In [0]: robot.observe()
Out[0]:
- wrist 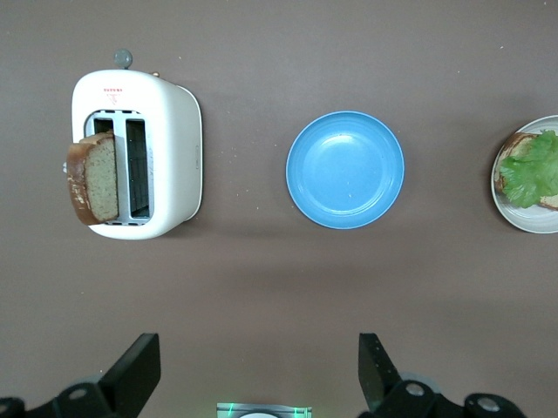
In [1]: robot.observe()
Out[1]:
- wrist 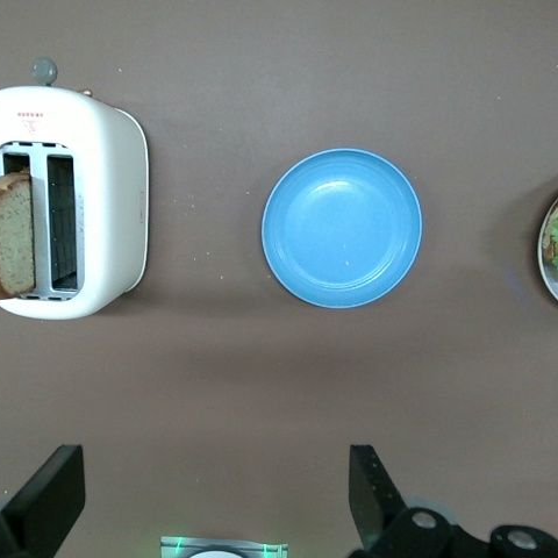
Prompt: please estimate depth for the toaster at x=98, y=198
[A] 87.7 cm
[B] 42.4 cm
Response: B

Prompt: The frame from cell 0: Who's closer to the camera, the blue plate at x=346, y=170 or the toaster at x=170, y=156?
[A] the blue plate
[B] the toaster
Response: B

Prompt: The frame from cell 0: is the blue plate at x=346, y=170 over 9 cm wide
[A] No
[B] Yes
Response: B

